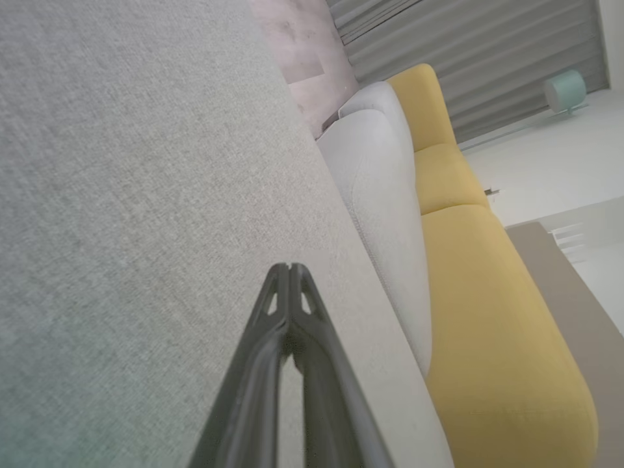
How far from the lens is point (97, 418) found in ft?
0.338

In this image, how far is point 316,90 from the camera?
189.8 centimetres

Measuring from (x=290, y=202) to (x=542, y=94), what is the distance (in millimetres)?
3941

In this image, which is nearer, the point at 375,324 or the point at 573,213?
the point at 375,324

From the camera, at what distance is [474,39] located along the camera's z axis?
3.111 meters

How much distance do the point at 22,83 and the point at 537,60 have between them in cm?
403.3

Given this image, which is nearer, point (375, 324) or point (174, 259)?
point (174, 259)

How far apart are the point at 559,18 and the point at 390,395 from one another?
3.919 m

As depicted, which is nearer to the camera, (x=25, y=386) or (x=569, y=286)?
(x=25, y=386)

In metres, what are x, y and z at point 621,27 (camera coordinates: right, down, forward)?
(2.652, -1.775, 2.800)

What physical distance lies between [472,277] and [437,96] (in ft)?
6.426

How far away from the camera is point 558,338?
0.867 m

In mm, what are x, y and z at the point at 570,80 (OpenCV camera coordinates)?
(2063, -1226, 2651)

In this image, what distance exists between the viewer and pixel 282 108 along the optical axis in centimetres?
33.1

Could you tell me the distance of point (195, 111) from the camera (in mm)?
194

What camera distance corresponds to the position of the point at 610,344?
106.7 cm

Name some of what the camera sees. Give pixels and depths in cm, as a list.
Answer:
- yellow sofa (487, 312): 98.3 cm

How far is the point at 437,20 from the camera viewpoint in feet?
10.154
